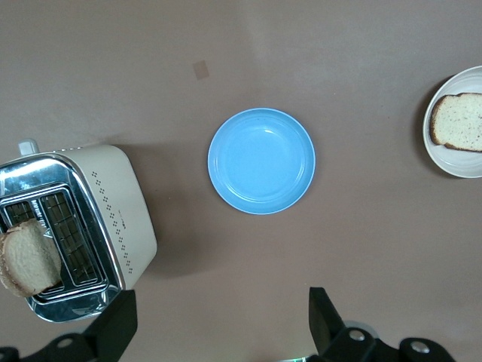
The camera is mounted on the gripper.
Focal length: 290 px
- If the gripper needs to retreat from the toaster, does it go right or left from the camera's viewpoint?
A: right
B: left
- A
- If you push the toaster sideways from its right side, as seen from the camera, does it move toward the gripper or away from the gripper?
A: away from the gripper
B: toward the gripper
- A
